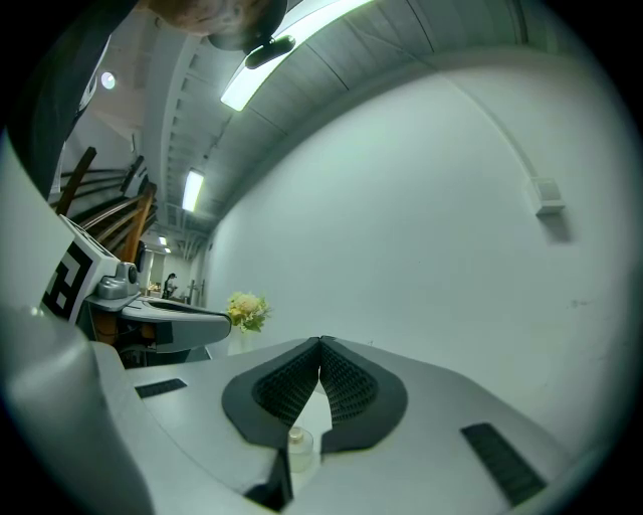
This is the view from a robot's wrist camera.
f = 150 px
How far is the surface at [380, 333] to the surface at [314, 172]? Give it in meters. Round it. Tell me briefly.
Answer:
The 3D distance between the surface at [380, 333] and the surface at [314, 172] comes to 0.80 m.
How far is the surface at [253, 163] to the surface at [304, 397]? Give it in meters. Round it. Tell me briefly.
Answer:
The 3D distance between the surface at [253, 163] and the surface at [304, 397] comes to 2.22 m.
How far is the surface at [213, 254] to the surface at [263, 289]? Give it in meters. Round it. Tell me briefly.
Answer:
The 3D distance between the surface at [213, 254] and the surface at [263, 289] comes to 2.04 m.
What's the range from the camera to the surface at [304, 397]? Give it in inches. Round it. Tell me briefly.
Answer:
Along the camera's viewing axis, the surface at [304, 397] is 3 in out.
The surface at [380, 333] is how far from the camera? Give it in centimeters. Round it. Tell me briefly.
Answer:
Along the camera's viewing axis, the surface at [380, 333] is 38 cm out.
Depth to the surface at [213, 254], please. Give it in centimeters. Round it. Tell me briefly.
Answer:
Looking through the camera, the surface at [213, 254] is about 222 cm away.
